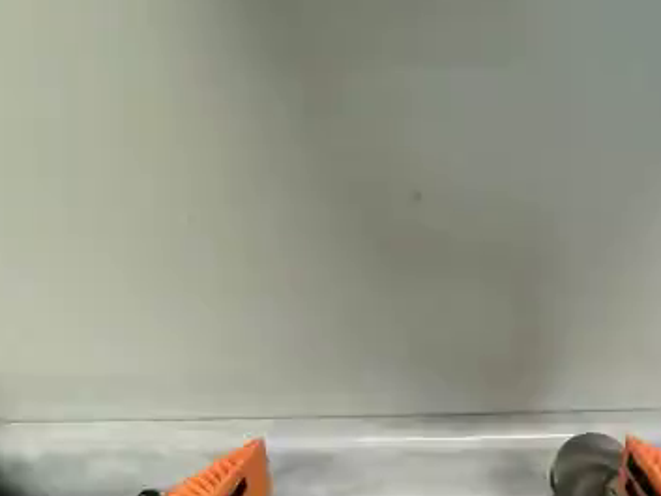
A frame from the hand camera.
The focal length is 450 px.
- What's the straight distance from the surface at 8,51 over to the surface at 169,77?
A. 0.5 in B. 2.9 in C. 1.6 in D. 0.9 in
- B. 2.9 in
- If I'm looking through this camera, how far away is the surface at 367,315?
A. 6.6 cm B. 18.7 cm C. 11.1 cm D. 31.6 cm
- D. 31.6 cm
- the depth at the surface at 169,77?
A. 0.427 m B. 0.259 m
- B. 0.259 m
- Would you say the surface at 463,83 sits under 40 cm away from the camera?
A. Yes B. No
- A. Yes
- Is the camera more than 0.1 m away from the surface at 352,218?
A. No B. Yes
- B. Yes
